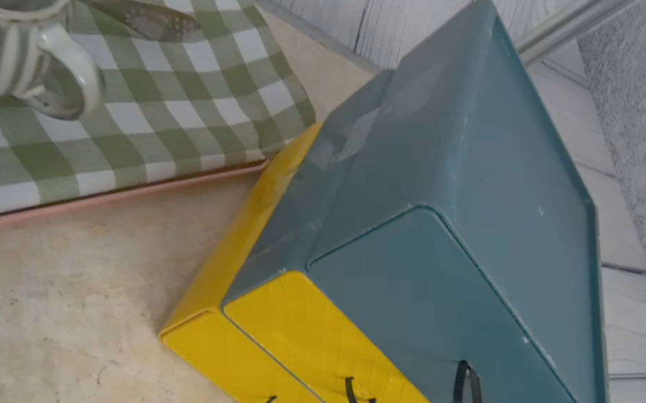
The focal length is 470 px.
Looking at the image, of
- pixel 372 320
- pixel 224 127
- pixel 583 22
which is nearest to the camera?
pixel 372 320

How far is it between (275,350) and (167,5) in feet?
0.942

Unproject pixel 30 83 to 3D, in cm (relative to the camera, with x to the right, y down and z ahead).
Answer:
(-16.2, -5.8, 28.4)

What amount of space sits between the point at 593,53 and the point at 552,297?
58.2cm

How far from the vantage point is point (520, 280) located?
214 mm

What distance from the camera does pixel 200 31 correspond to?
0.430 meters

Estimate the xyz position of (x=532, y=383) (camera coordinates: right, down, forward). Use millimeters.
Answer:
(104, 84, 217)

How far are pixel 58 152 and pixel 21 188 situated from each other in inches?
1.36

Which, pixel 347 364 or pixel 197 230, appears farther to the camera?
pixel 197 230

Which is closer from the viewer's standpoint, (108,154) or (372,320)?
(372,320)

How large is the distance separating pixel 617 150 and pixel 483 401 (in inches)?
21.64

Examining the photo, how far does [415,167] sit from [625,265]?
21.17 inches

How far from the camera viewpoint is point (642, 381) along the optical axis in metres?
0.571

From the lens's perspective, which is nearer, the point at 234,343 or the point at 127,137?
the point at 234,343

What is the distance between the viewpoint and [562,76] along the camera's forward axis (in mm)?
697

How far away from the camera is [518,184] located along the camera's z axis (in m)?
0.254

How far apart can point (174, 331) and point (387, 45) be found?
489 mm

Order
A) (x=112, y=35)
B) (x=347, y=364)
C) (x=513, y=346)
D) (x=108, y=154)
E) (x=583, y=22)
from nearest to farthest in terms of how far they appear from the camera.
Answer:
(x=513, y=346) < (x=347, y=364) < (x=108, y=154) < (x=112, y=35) < (x=583, y=22)

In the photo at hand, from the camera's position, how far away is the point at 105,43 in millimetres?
366

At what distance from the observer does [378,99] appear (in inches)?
12.63

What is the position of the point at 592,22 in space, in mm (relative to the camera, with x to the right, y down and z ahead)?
(364, -217, 676)

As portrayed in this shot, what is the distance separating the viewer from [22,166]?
28.1 cm

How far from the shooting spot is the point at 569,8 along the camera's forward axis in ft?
2.193
